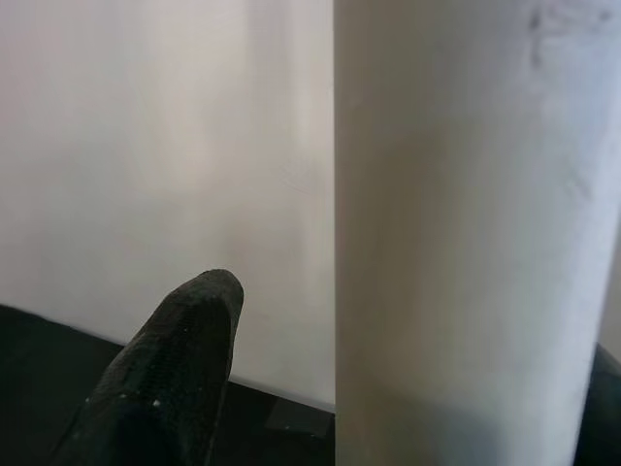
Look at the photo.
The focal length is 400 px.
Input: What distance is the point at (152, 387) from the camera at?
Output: approx. 6.1 centimeters
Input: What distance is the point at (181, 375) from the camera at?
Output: approx. 6.5 centimeters
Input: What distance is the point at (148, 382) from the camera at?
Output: approx. 6.2 centimeters
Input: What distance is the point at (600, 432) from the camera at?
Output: approx. 6.2 centimeters
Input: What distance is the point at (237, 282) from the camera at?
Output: approx. 9.8 centimeters
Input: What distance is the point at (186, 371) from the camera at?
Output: approx. 6.7 centimeters
